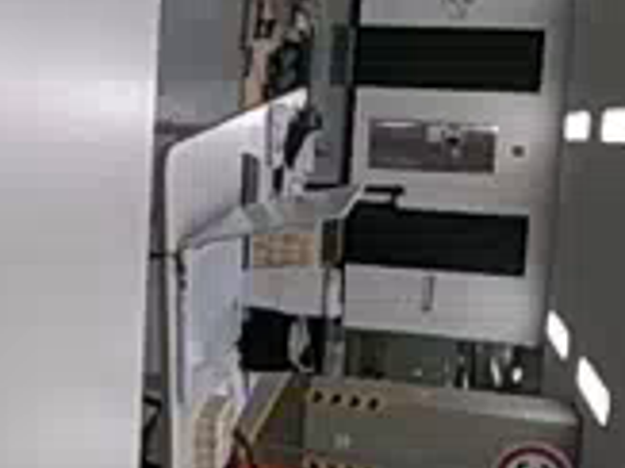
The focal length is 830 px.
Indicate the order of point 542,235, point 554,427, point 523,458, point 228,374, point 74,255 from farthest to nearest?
point 542,235
point 554,427
point 523,458
point 228,374
point 74,255

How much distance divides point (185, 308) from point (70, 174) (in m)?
0.666

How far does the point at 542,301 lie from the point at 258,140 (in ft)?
29.844

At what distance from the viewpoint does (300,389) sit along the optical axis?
842.6 cm

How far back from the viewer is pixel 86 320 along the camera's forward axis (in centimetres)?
57.6

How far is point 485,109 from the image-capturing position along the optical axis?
33.568 ft

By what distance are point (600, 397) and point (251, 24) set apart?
4.708 metres

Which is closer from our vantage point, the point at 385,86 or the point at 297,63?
the point at 297,63

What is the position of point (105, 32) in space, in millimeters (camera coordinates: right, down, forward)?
(-150, -145, 585)

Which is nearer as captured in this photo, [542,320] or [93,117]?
[93,117]

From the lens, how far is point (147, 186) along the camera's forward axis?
0.677 metres

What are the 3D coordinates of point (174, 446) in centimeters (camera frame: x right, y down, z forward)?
(-20.4, 31.2, 120.3)

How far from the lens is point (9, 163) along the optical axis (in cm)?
46.7

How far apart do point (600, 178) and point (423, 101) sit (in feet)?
9.012

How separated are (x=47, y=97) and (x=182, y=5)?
127.25 inches

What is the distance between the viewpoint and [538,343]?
1025.8cm

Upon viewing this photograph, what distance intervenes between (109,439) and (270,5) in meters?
4.654

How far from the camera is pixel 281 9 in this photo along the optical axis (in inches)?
208.39

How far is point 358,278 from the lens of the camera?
10.436 metres

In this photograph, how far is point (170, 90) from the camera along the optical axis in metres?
3.530

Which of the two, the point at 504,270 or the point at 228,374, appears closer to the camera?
the point at 228,374

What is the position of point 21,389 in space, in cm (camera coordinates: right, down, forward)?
(-17.8, 9.5, 49.1)

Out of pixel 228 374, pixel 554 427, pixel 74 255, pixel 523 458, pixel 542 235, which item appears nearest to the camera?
pixel 74 255
